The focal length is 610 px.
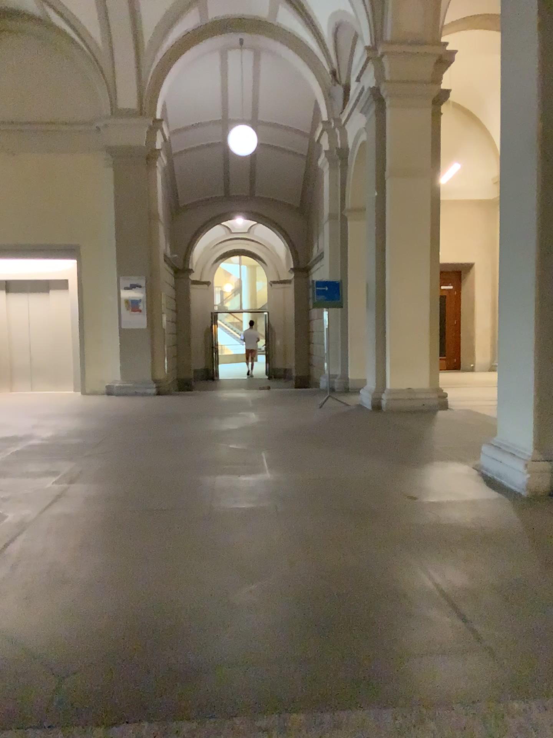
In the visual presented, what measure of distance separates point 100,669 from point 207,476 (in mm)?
2543

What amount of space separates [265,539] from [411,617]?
1039 millimetres

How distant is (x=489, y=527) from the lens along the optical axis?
3297 mm

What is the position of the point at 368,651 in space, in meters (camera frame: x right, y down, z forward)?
(0.31, 0.96, 2.06)

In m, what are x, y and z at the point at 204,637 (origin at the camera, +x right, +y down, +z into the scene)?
(-0.26, 0.96, 2.17)

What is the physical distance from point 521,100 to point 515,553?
2892 mm

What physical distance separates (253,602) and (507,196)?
10.6 ft

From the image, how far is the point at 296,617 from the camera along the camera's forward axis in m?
2.31

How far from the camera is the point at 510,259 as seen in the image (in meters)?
4.18

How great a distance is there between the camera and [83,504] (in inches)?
150

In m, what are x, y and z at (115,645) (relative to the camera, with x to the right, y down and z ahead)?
(-0.57, 0.97, 2.12)

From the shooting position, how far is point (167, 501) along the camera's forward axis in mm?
3859

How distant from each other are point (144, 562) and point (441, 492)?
2.02 metres

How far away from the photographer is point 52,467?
15.6ft

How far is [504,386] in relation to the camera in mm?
4375

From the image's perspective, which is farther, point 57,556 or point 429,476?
point 429,476

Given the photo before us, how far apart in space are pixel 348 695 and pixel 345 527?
1.52 meters

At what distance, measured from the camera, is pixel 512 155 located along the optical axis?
162 inches

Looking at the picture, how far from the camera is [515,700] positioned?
179 cm
